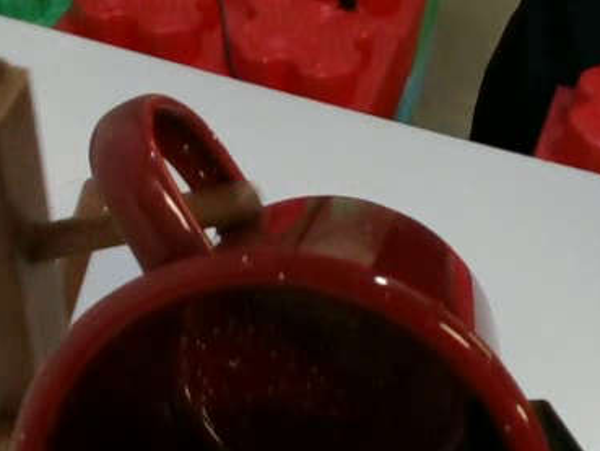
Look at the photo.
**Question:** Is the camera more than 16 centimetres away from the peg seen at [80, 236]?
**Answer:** yes

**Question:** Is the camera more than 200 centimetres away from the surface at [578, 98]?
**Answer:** no

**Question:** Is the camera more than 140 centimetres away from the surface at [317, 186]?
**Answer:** no

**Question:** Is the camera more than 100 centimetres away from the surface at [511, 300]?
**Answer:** no

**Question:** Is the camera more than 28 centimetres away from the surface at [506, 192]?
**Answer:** yes

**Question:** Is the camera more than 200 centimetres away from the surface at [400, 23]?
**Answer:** no

